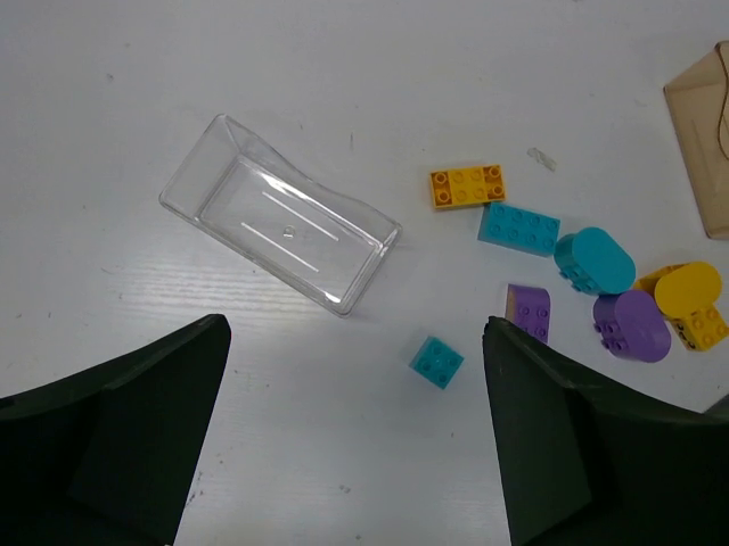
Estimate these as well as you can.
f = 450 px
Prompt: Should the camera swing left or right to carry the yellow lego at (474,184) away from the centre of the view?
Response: left

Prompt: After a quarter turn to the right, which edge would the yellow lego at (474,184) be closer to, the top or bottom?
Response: bottom

